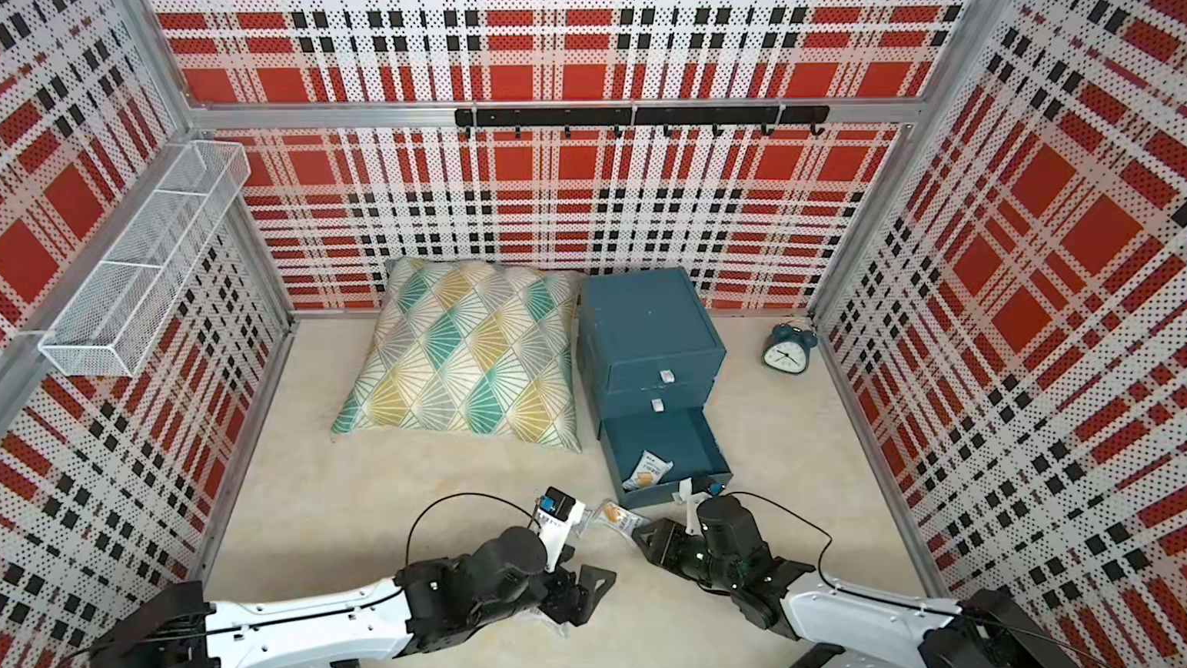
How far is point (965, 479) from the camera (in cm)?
86.4
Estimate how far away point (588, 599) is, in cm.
66.3
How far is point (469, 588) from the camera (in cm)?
58.9
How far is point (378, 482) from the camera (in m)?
0.979
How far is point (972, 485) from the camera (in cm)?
85.5
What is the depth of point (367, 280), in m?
1.241
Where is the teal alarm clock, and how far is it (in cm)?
(788, 348), 109.8 cm
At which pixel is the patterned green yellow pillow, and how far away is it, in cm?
(463, 348), 96.2 cm
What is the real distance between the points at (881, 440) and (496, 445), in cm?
73.4
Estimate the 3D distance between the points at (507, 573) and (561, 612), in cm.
13.2
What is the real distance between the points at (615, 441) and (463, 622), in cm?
43.7
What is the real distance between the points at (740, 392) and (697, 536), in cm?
41.2
